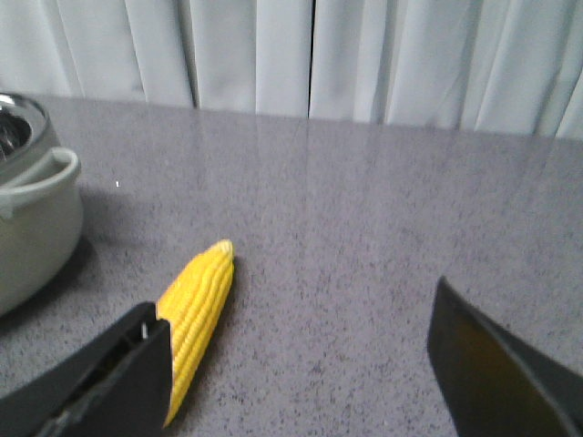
the corn near x=196, y=305 separation from fingertips = 9.2 inches
